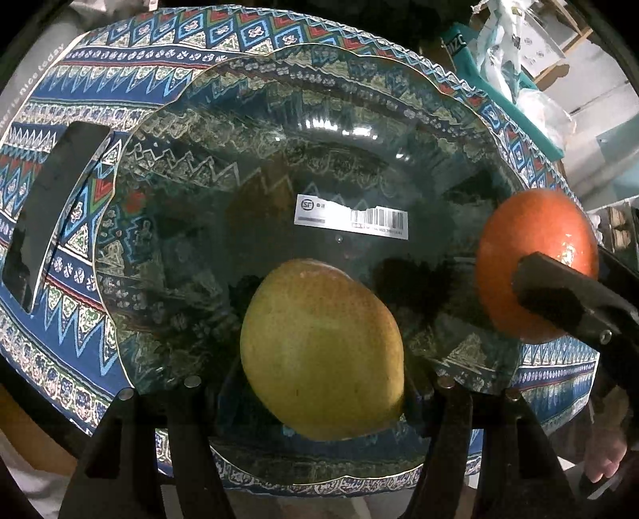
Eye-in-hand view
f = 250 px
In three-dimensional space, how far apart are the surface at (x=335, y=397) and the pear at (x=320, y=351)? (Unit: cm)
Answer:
approx 1.5 centimeters
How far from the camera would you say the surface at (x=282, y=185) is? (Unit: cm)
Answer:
I'd estimate 14.8 centimeters.
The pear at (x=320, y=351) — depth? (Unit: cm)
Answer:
Roughly 6.8 centimeters.
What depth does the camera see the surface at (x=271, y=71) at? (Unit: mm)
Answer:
Roughly 153 millimeters from the viewpoint.
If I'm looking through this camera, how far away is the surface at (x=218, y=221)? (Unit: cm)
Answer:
Somewhere near 13.8 centimeters.
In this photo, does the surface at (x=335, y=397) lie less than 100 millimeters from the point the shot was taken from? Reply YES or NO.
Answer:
YES
